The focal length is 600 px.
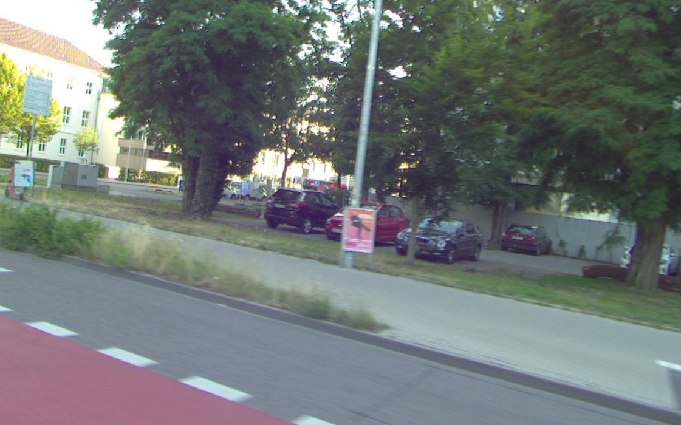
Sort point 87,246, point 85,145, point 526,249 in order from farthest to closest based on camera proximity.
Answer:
point 85,145 > point 526,249 > point 87,246

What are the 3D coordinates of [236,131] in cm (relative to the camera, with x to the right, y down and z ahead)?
(-412, -304, 2305)

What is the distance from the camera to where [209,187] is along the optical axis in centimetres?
2144

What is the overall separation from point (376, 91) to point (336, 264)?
4.19m

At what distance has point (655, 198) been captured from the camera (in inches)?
666

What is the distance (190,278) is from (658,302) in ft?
42.1

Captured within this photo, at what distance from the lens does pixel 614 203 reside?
60.2 ft

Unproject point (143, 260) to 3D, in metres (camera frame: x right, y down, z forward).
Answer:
(-3.22, 0.76, 9.47)

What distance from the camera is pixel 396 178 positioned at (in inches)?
588

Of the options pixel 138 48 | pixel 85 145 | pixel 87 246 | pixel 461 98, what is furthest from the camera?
pixel 85 145

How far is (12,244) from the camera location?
10.3 m

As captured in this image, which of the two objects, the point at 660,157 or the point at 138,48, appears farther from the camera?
the point at 138,48

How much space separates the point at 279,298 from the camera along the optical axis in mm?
8438

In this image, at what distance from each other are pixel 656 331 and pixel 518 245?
66.2 ft

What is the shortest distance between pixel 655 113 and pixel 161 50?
1369 centimetres

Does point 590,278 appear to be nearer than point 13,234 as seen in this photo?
No

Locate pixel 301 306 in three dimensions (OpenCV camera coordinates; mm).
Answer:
(-560, 1250, 8277)

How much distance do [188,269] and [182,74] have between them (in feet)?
41.4

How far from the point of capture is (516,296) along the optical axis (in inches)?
466

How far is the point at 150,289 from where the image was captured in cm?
864

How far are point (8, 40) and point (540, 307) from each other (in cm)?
7419

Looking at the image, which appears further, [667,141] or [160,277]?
[667,141]

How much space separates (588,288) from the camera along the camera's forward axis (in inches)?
697
